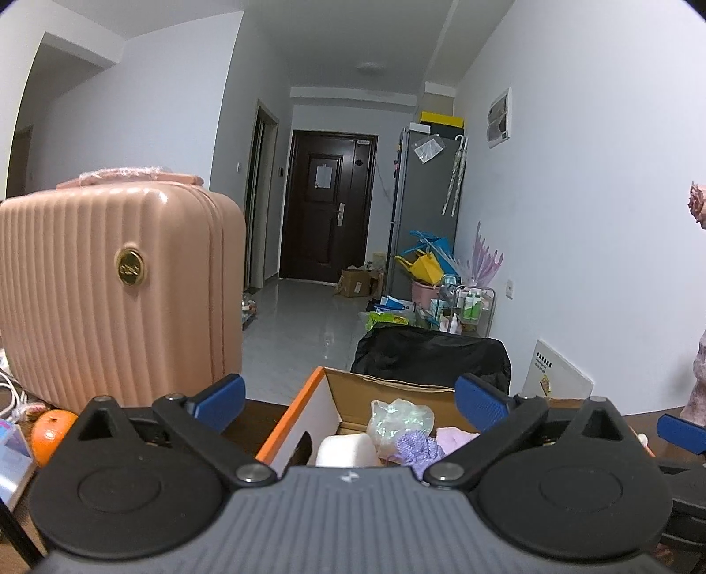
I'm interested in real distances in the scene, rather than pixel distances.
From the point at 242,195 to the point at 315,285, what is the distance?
176.2cm

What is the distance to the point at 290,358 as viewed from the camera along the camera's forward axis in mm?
2200

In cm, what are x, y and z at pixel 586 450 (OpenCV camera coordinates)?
(5.4, 3.6, 5.6)

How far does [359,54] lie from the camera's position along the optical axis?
276.2 centimetres

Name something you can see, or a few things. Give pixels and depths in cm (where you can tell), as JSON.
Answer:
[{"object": "cardboard box", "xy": [388, 387], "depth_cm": 31.9}, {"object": "pink ribbed suitcase", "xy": [119, 292], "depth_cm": 20.0}, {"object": "crumpled plastic bag", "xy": [399, 417], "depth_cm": 28.2}, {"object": "orange", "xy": [51, 431]}, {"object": "white sponge", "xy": [347, 448], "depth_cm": 22.5}]

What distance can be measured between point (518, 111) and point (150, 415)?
2.019 metres

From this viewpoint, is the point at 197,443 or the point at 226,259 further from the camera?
the point at 226,259

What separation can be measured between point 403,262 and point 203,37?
259.2cm

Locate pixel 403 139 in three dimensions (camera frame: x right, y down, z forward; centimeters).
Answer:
(43.5, -131.8, 254.8)

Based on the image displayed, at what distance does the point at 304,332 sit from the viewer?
2695 mm

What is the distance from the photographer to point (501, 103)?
1.677 m

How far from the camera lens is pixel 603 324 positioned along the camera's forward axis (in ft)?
2.680

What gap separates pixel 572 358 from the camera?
970 mm

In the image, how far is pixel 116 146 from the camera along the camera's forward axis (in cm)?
212.2

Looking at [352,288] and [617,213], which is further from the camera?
[352,288]

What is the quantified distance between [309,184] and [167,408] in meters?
4.577

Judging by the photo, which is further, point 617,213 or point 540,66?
point 540,66

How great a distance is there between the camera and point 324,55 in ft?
9.345
